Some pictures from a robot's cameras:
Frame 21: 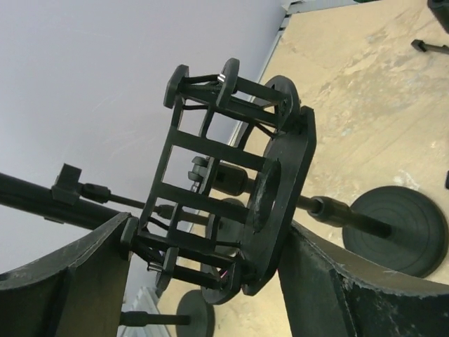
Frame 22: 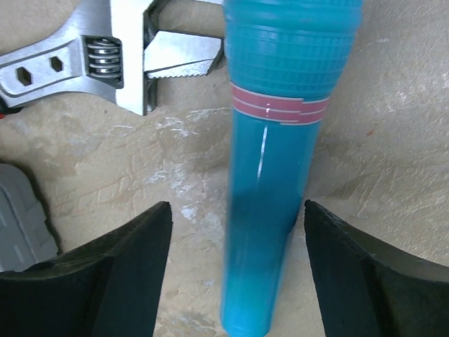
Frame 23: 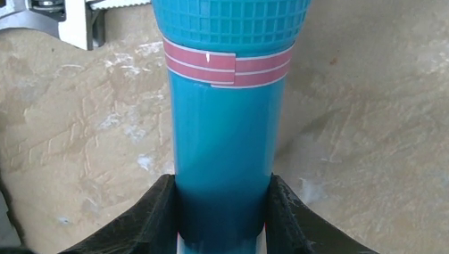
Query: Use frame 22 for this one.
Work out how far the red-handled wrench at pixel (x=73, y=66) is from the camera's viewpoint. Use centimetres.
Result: approx. 14.5 cm
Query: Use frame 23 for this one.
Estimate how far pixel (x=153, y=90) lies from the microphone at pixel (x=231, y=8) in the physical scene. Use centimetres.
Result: approx. 10.2 cm
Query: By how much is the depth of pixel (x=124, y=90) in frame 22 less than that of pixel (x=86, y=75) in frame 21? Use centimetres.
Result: 39.6 cm
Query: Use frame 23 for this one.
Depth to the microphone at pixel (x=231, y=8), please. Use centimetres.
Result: approx. 8.5 cm
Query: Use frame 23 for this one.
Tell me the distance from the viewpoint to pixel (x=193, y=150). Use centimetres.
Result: approx. 11.1 cm
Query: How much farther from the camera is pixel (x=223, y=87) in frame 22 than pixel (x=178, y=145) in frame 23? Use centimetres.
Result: 2.7 cm
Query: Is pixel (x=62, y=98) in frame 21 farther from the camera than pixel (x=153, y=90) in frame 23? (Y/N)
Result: Y
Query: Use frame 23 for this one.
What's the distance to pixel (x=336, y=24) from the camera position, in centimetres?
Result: approx. 14.9 cm
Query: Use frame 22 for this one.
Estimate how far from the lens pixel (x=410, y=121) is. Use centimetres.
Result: approx. 13.0 cm
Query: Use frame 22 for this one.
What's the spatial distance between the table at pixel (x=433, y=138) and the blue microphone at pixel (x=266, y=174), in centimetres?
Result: approx. 7.9 cm
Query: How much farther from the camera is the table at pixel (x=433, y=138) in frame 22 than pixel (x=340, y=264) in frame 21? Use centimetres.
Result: 4.0 cm
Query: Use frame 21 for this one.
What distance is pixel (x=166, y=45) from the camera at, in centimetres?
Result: approx. 59.1 cm
